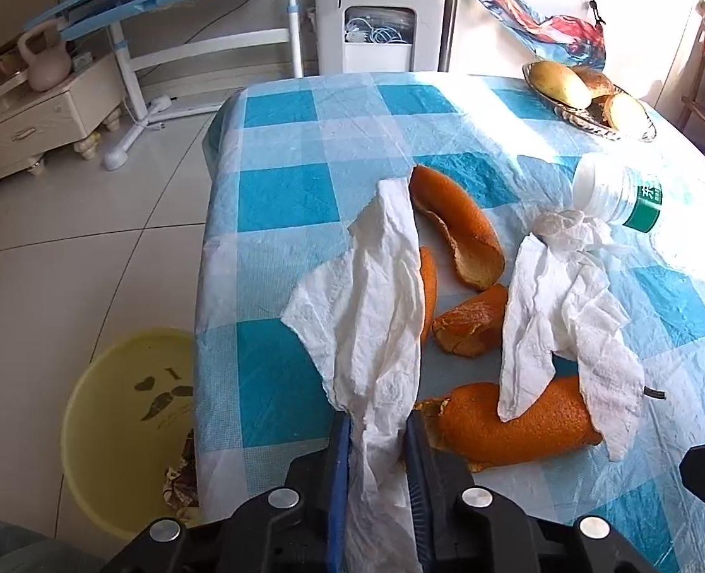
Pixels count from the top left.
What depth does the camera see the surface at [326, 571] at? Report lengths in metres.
0.059 metres, roughly.
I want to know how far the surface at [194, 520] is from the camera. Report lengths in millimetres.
The surface at [194, 520] sits about 397 millimetres away.
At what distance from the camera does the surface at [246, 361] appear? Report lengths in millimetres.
The depth is 154 millimetres.
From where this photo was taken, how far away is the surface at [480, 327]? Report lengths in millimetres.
Roughly 143 millimetres.
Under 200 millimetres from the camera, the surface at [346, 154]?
no
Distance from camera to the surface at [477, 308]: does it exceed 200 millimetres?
no
